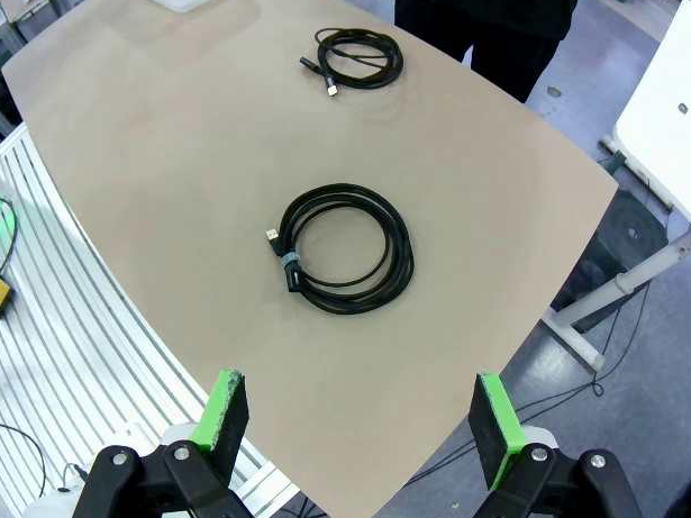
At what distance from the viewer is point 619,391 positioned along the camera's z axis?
48.02 inches

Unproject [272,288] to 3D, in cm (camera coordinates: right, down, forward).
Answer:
(-8.3, 3.3, 45.7)

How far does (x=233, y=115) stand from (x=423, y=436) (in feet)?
1.620

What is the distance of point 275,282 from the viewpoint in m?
0.459

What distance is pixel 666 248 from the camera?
0.717m

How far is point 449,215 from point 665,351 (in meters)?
1.482

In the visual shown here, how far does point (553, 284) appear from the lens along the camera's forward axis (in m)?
0.457

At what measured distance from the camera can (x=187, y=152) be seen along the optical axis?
0.530m

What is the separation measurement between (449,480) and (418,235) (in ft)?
3.349

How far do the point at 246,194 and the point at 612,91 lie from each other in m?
2.242

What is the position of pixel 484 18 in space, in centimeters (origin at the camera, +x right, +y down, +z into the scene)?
(27.3, -47.3, 66.6)

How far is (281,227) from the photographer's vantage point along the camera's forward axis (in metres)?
0.468

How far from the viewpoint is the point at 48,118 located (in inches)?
22.61

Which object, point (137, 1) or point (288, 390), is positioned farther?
point (137, 1)

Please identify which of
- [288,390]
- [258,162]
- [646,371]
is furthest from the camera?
[646,371]

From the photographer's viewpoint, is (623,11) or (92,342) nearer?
(92,342)

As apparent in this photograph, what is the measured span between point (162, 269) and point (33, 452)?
454 mm

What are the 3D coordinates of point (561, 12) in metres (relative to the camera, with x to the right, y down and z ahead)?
(0.411, -0.472, 0.595)

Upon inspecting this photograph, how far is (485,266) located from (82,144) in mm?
633

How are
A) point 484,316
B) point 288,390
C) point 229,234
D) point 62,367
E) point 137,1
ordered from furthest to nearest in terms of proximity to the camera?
1. point 137,1
2. point 62,367
3. point 229,234
4. point 484,316
5. point 288,390

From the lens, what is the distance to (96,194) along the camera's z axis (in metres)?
0.508

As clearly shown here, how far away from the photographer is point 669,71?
65.3cm

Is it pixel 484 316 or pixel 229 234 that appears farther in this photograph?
pixel 229 234
